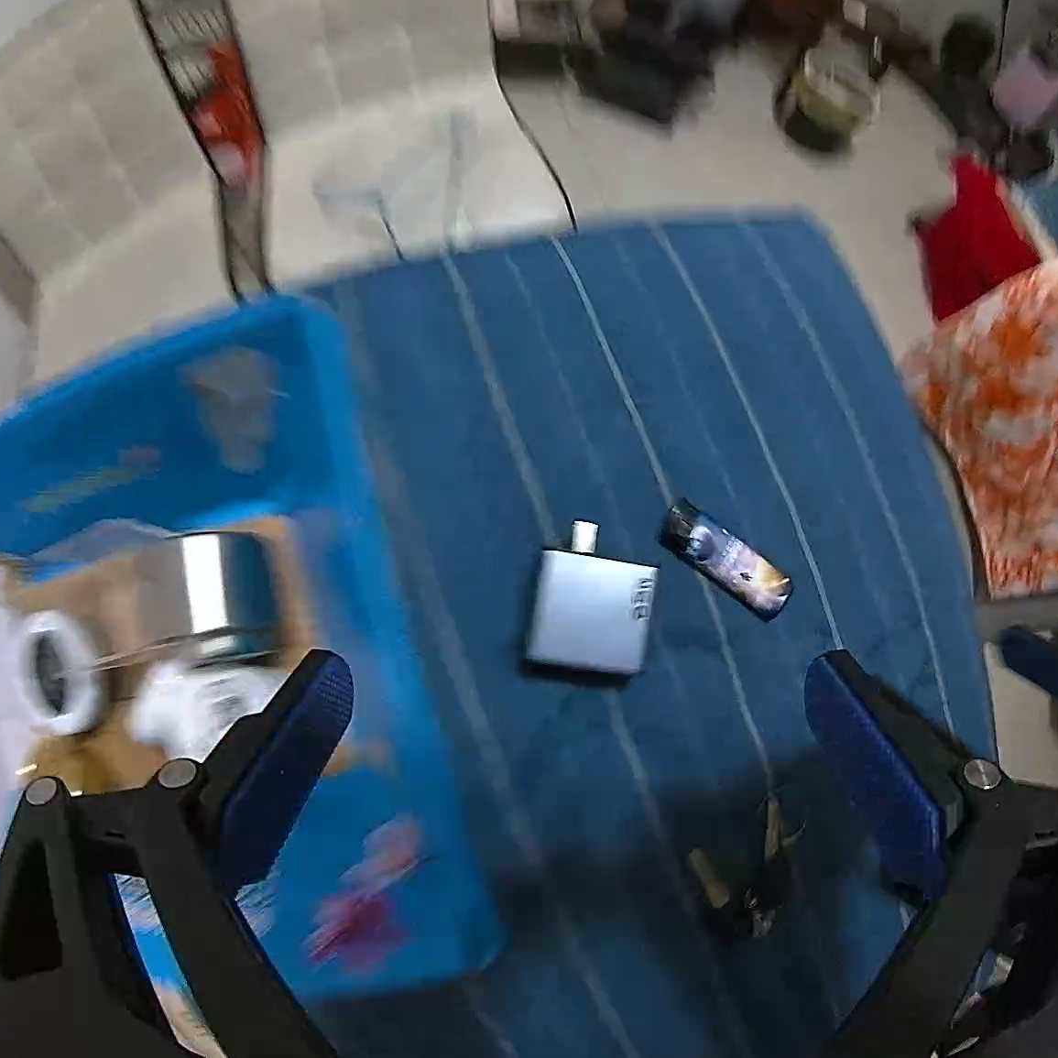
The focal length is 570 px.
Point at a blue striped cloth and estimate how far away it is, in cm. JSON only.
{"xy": [663, 343], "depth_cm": 31.9}
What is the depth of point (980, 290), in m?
1.102
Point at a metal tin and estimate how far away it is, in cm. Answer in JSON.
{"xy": [223, 582], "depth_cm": 20.1}
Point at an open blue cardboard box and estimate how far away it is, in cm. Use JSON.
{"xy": [351, 434], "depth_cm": 17.4}
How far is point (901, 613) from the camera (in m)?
0.297
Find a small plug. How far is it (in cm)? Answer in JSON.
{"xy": [590, 610], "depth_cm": 25.3}
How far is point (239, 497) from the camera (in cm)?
24.9
